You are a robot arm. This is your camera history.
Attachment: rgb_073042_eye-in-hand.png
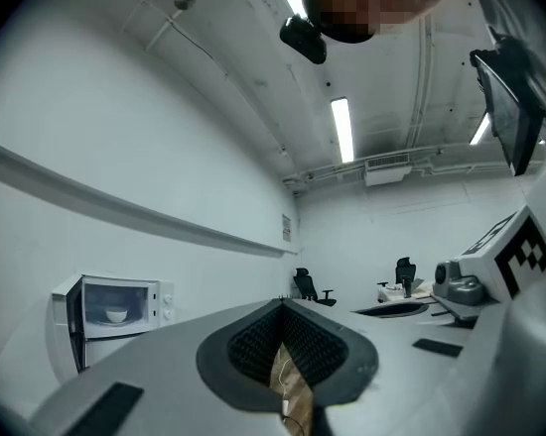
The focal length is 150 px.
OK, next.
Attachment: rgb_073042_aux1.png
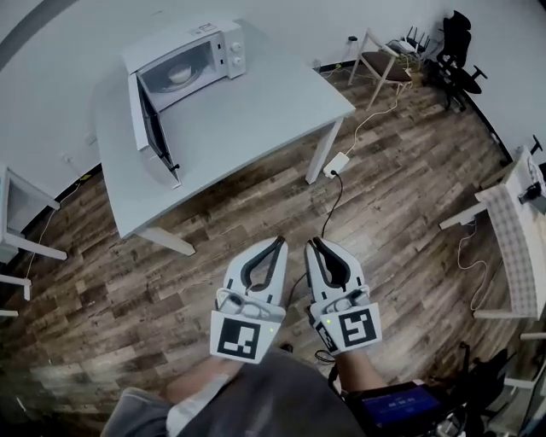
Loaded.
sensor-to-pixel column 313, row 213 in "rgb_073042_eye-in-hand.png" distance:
11.5 feet.
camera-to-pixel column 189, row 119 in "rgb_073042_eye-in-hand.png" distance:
4.3 feet.
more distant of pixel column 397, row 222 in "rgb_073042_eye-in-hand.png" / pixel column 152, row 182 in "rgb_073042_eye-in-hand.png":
Pixel column 397, row 222 in "rgb_073042_eye-in-hand.png".
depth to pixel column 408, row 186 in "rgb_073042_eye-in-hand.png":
8.5 feet.
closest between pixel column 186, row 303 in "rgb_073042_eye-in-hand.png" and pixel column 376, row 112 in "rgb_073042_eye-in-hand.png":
Pixel column 186, row 303 in "rgb_073042_eye-in-hand.png".
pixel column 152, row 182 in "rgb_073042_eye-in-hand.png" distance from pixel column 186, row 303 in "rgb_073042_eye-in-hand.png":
3.4 feet.
